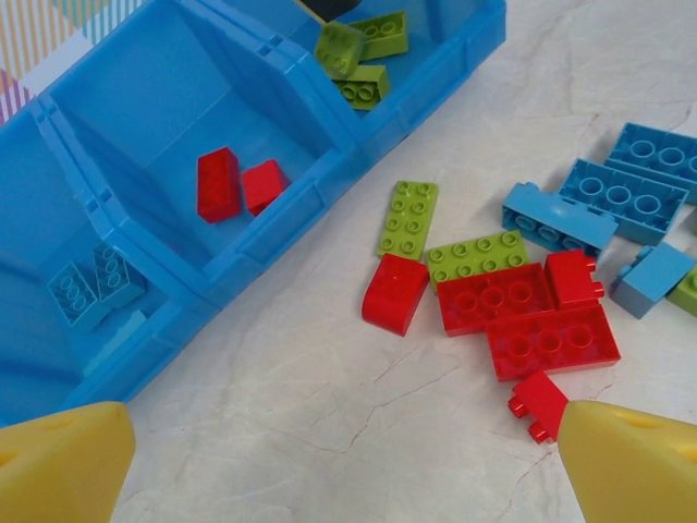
[request] If the red lego located at (400,280) drifted to the right in the image and the blue brick located at (558,223) didn't move, would the two get closer horizontally?
[reply] yes
[request] Reading across the image the way English is read, which one comes earlier, the light blue lego located at (659,267) or the red lego located at (400,280)?
[reply] the red lego
[request] If the camera pans left, does the blue brick located at (558,223) leave the frame later or earlier than whatever is at the centre right now?
[reply] earlier
